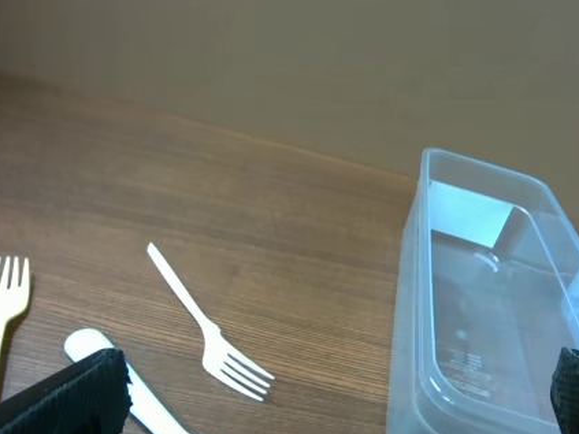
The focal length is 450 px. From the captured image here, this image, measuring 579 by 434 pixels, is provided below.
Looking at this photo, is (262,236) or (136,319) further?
(262,236)

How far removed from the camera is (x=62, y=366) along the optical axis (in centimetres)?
28.2

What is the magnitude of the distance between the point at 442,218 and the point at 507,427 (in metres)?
0.308

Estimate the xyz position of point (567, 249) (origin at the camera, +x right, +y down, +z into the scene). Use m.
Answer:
(0.249, 0.030, 0.371)

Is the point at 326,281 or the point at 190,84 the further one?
the point at 190,84

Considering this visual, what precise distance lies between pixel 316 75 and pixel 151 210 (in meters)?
0.278

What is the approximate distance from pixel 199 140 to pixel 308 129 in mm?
145

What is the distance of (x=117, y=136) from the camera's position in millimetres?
551

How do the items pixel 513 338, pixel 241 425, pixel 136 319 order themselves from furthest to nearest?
pixel 513 338 > pixel 136 319 > pixel 241 425

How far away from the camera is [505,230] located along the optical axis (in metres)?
0.449

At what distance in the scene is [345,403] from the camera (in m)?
0.289

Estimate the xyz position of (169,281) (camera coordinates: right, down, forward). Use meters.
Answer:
(-0.092, 0.050, 0.358)

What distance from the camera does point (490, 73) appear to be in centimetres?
52.8

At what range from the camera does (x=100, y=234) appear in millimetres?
391

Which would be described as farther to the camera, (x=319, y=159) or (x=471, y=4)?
(x=319, y=159)

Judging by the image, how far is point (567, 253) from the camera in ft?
1.213

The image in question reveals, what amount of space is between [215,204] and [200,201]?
0.015 metres

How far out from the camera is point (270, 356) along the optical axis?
1.021 ft

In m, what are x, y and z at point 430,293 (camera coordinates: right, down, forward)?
(0.078, 0.042, 0.238)

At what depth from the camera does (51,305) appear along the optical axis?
1.049 ft

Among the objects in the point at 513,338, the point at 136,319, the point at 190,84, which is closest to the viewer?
the point at 136,319

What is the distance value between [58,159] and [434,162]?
0.383m

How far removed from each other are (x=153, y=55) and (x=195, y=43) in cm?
6.0
